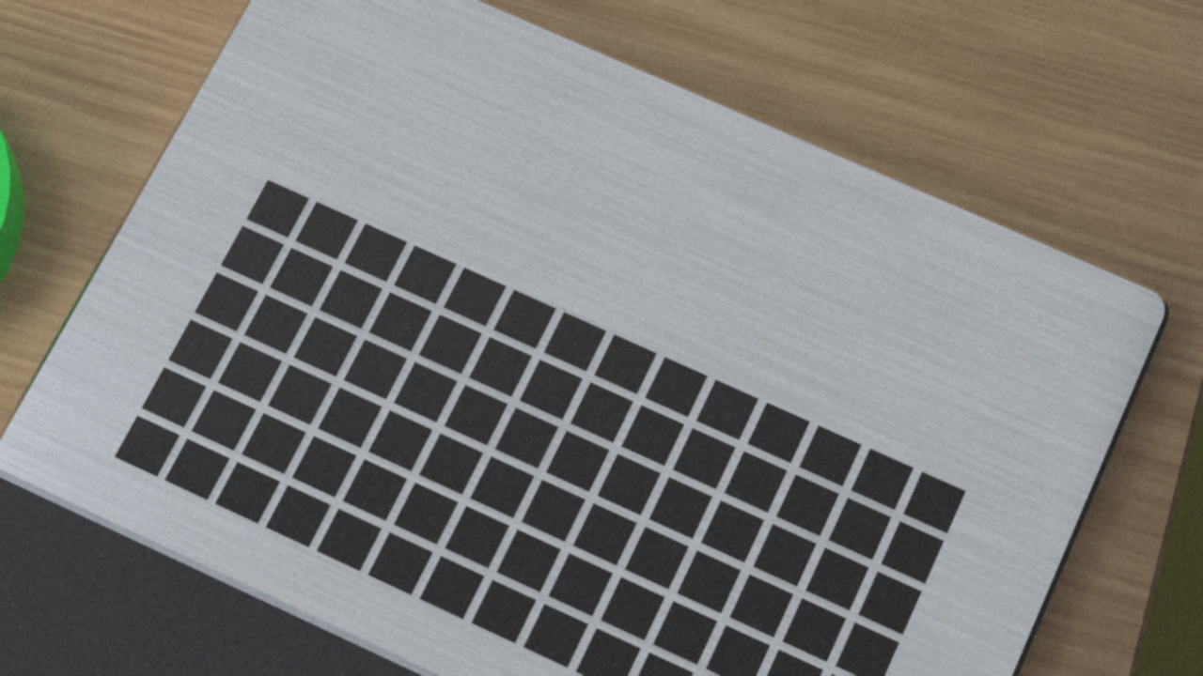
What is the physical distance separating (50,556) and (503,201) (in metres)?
0.204

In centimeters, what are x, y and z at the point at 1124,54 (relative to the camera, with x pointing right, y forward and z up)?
(18.9, 93.4, 10.2)

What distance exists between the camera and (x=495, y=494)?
86.5 cm

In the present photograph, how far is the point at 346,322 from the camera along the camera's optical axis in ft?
2.903

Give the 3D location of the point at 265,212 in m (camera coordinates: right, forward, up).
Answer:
(-0.116, 0.897, 0.043)

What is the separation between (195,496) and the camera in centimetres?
86.4

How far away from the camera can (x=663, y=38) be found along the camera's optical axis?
93.4 cm

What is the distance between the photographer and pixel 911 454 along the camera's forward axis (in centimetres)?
87.2

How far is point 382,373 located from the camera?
878 mm

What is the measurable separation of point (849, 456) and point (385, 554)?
0.520ft

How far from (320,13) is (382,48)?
0.026m

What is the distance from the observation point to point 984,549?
86.1cm

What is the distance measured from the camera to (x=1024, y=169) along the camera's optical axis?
919 millimetres

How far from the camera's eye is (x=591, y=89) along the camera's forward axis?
91.4 centimetres

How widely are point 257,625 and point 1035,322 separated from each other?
28.3 centimetres

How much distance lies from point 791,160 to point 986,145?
2.85 inches

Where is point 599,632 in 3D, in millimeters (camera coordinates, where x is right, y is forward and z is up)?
(-1, 850, -97)

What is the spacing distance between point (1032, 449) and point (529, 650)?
0.599 ft
